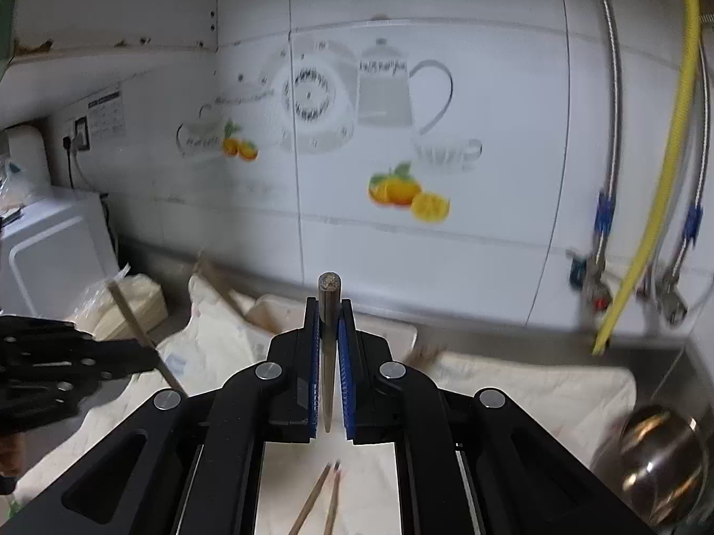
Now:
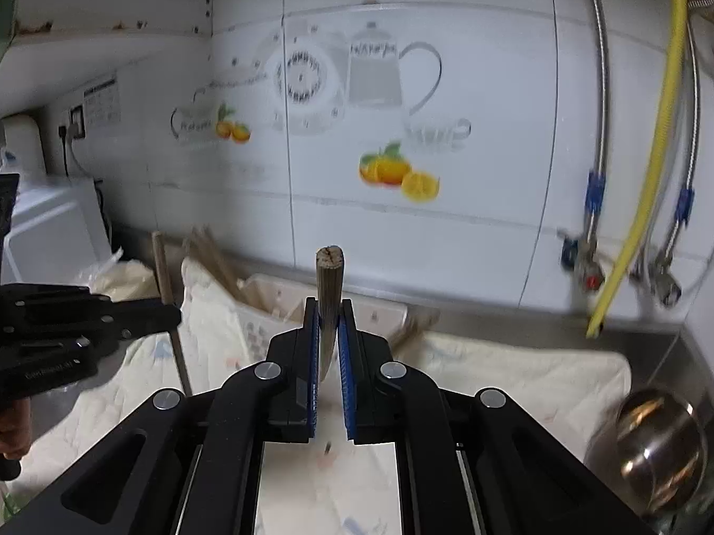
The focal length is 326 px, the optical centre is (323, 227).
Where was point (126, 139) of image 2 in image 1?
[131, 152]
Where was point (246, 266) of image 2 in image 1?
[255, 283]
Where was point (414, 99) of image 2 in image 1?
[424, 119]
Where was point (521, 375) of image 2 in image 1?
[528, 391]
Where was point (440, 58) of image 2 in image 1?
[451, 76]
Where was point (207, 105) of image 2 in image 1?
[214, 121]
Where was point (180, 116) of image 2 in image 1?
[186, 132]
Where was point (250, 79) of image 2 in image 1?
[257, 96]
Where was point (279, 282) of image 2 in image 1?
[287, 302]
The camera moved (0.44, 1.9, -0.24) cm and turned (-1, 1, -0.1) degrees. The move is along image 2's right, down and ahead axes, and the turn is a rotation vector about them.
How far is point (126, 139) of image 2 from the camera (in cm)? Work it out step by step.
Same point in image 1: (131, 152)
Lens distortion: too large to triangulate
Depth ≈ 56.2 cm
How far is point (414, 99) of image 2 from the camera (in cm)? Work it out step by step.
Same point in image 1: (424, 119)
Lens distortion: too large to triangulate
Depth ≈ 33.6 cm
